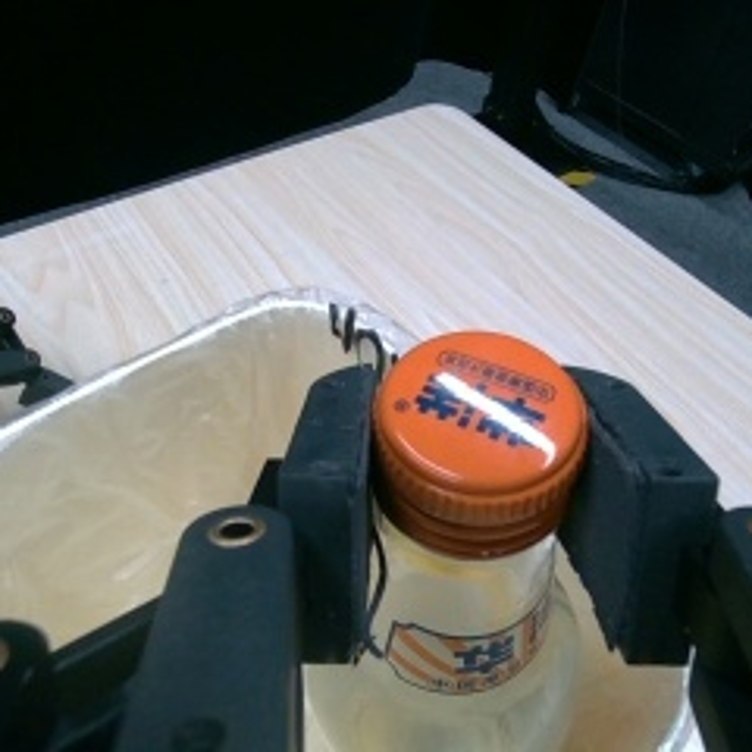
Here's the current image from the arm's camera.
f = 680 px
The direction the cream plastic tub at (26, 531) must move sideways to be horizontally centred in the image is right.
In this photo, the way the cream plastic tub at (26, 531) must go, left or right, to reach the labelled bottle is right.
For the orange cap at (477, 402) to get to the cream plastic tub at (26, 531), it must be dragged across the image to the left.
Vertical direction in the photo, the cream plastic tub at (26, 531) to the orange cap at (477, 402): up.
